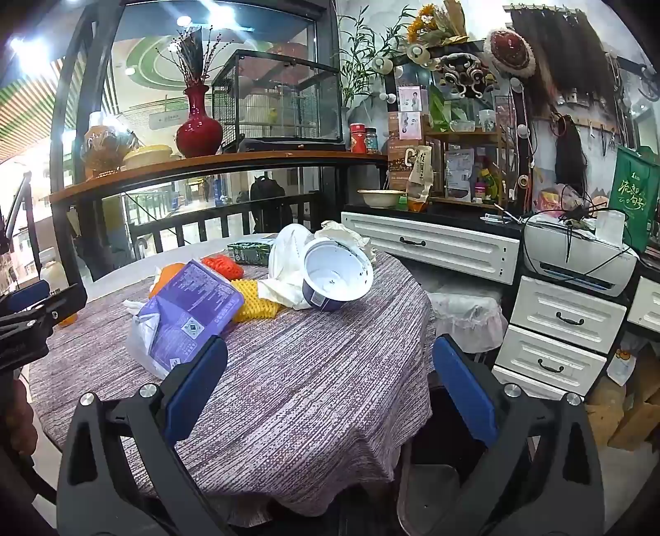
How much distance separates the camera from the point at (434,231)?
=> Around 833 mm
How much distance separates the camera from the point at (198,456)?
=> Around 127 mm
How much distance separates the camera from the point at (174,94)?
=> Around 3144 mm
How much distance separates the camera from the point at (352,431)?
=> Around 162 mm
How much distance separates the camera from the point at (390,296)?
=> Around 363 mm
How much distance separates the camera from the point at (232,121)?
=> Around 913 mm
